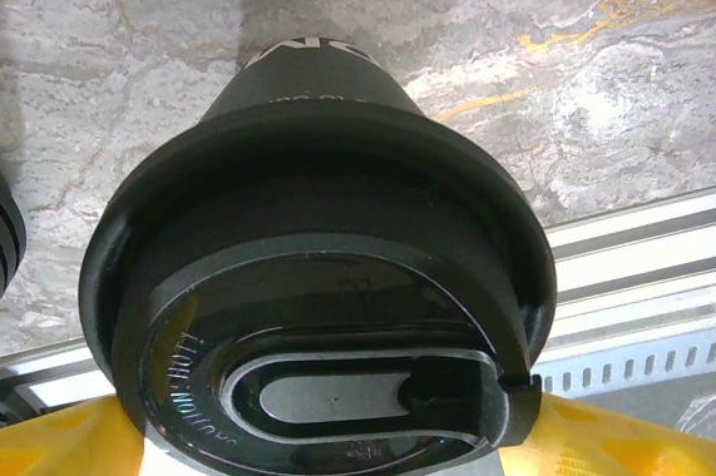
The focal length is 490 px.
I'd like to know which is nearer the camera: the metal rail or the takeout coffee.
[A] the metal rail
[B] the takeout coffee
B
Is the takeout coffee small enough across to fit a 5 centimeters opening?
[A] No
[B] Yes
A
